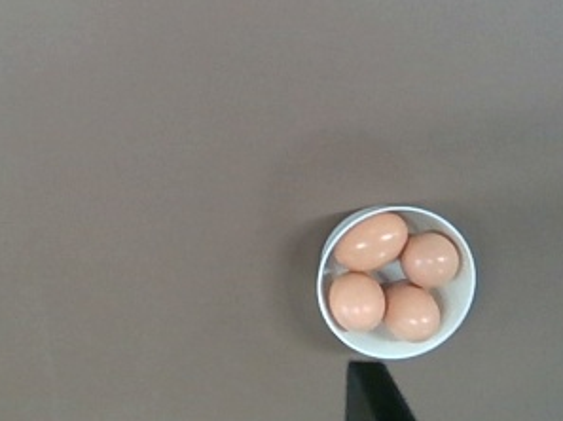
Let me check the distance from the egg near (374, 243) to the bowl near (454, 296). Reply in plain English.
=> Straight-line distance, the egg near (374, 243) to the bowl near (454, 296): 3.0 inches.
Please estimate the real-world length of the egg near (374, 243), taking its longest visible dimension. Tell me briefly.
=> Lengthwise, the egg near (374, 243) comes in at around 2.2 inches.
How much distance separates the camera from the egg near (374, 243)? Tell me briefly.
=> The scene depth at the egg near (374, 243) is 21.4 inches.
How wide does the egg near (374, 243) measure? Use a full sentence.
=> The real-world width of the egg near (374, 243) is close to 1.4 inches.
